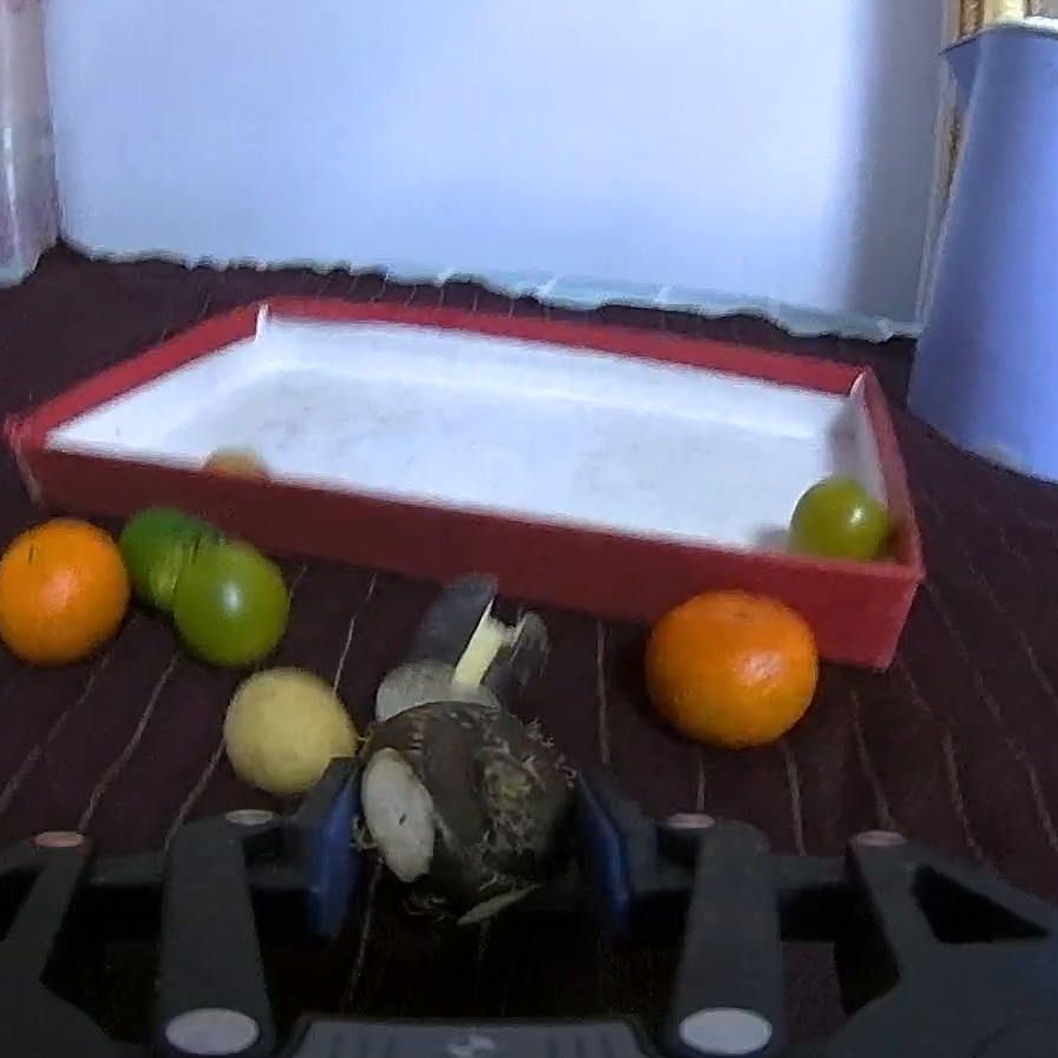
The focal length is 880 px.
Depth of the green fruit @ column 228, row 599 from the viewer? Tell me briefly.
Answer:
22.7 centimeters, roughly.
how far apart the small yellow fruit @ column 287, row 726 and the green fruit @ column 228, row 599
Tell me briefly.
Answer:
~5.2 centimeters
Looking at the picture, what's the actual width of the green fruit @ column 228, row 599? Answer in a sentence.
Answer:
It measures about 3.3 centimeters.
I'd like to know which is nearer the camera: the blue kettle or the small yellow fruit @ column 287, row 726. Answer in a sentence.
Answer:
The small yellow fruit is closest.
